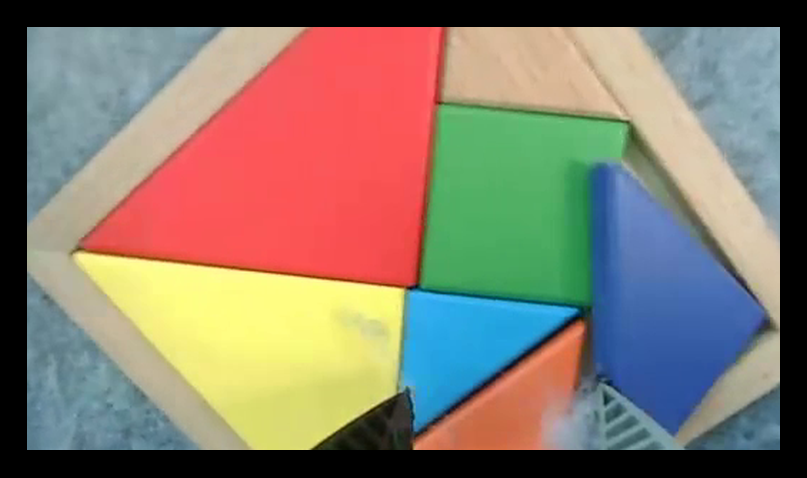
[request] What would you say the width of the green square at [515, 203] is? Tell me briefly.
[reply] The green square at [515, 203]: about 3.0 cm.
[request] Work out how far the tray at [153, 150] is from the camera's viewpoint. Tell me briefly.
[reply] It's roughly 12.6 cm from the lens.
